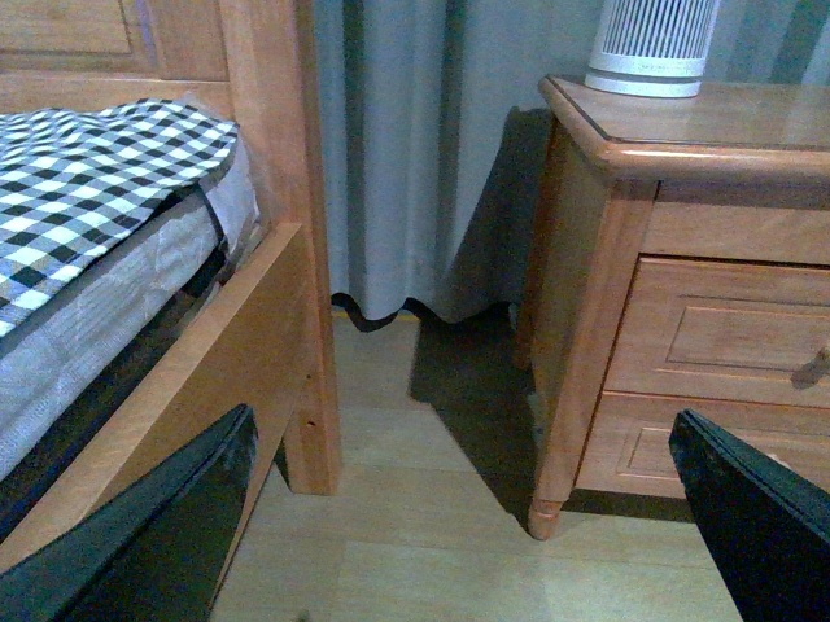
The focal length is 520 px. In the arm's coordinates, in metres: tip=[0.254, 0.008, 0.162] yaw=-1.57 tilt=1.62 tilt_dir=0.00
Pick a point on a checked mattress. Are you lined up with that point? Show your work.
Checked mattress: pixel (96, 184)
Spot straight below the gripper: below the image
Error right in the image ≈ -0.190 m
Error up in the image ≈ 0.219 m
Image right, in the arm's axes = (cos(yaw), sin(yaw)) = (cos(-1.57), sin(-1.57)) = (0.001, -1.000)
Image up, in the arm's axes = (-sin(yaw), cos(yaw)) = (1.000, 0.001)
Move = error right × image right + error up × image up = -0.190 × (0.001, -1.000) + 0.219 × (1.000, 0.001) = (0.219, 0.190) m
Goal = tip + move = (0.254, 0.008) + (0.219, 0.190) = (0.473, 0.198) m
Distance to move = √(0.219² + 0.190²) = 0.290 m
Lined up (within 0.02 m)? 0.290 ≥ 0.02, so no
